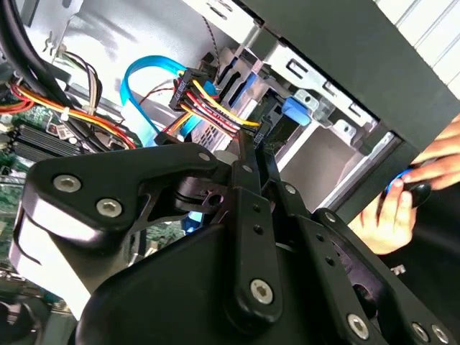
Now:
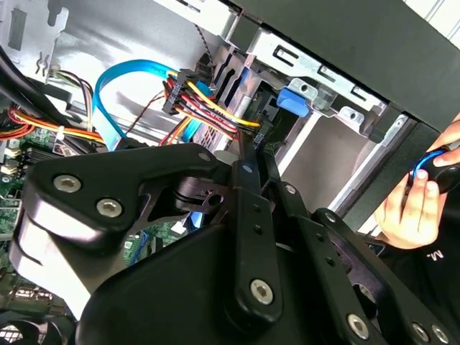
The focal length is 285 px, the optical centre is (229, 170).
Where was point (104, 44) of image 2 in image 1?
[111, 30]
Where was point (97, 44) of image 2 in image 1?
[104, 29]
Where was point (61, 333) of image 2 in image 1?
[33, 315]
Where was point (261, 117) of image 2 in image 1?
[265, 121]
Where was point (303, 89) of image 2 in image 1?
[306, 100]
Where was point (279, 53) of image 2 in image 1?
[291, 66]
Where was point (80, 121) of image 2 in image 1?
[78, 103]
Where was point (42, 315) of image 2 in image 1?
[13, 296]
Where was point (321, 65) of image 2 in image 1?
[326, 80]
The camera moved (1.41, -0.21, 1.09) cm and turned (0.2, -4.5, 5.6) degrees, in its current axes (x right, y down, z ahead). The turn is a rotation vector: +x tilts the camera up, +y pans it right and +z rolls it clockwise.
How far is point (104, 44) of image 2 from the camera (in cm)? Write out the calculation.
Match in image 1: (111, 30)
Lens distortion: small
With the camera's turn undone = (111, 30) rotated by (-0.2, 4.5, -5.6) degrees = (124, 46)
Shift in x = 124 - 104 = 20 px
Pixels from centre = 124 - 229 = -105 px
Depth = (focal length * move right - pixels from centre * move ahead) / shift = (285 * 1.41 - (-105) * 1.09) / 20 = (401.85 - (-114.45)) / 20 = 516.3 / 20 = 25.8 cm
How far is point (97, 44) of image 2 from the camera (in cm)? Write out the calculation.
Match in image 1: (104, 29)
Lens distortion: small
With the camera's turn undone = (104, 29) rotated by (-0.2, 4.5, -5.6) degrees = (118, 46)
Shift in x = 118 - 97 = 21 px
Pixels from centre = 118 - 229 = -111 px
Depth = (focal length * move right - pixels from centre * move ahead) / shift = (285 * 1.41 - (-111) * 1.09) / 21 = (401.85 - (-120.99)) / 21 = 522.84 / 21 = 24.9 cm
